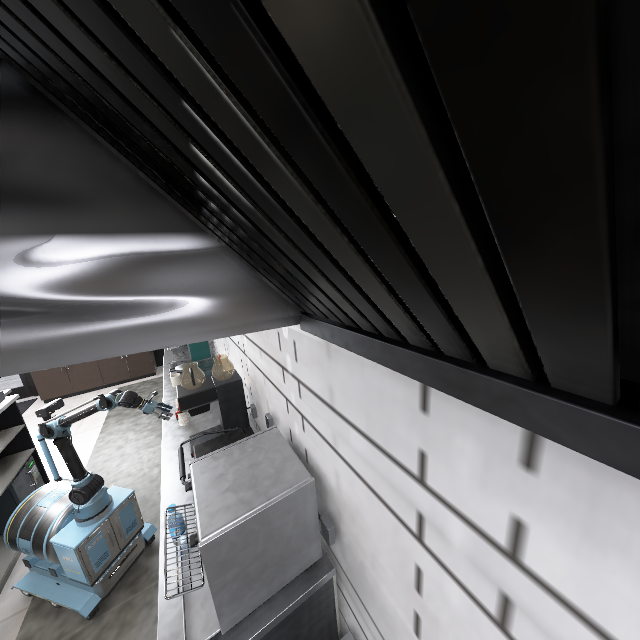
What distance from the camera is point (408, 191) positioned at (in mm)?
133

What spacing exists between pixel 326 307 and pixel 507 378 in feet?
0.927

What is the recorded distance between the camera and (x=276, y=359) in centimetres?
120.3

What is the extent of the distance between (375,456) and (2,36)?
0.917 meters

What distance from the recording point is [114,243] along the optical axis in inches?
17.09

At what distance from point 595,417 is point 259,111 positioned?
33.6 centimetres

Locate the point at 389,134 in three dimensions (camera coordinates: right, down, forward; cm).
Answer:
(3.2, -8.5, 11.2)

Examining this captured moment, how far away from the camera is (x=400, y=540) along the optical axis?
0.626 m

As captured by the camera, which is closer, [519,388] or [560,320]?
[560,320]

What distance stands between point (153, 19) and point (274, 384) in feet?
4.246

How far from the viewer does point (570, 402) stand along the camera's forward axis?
0.214 m

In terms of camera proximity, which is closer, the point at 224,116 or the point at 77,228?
the point at 224,116

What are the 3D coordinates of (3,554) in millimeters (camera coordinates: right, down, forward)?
(-2593, 1921, 2015)

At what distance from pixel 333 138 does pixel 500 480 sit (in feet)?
1.648

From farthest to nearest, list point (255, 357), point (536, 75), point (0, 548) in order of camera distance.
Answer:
point (0, 548), point (255, 357), point (536, 75)

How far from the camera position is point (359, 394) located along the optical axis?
65.7cm

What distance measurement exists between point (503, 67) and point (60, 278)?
587 mm

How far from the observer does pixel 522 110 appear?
0.080 metres

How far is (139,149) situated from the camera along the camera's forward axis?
321 millimetres

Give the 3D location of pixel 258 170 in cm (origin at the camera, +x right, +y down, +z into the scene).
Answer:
(-5.0, -12.1, 20.0)

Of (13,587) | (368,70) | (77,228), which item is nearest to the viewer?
(368,70)

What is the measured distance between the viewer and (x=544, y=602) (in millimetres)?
358

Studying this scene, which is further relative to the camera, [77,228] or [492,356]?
[77,228]
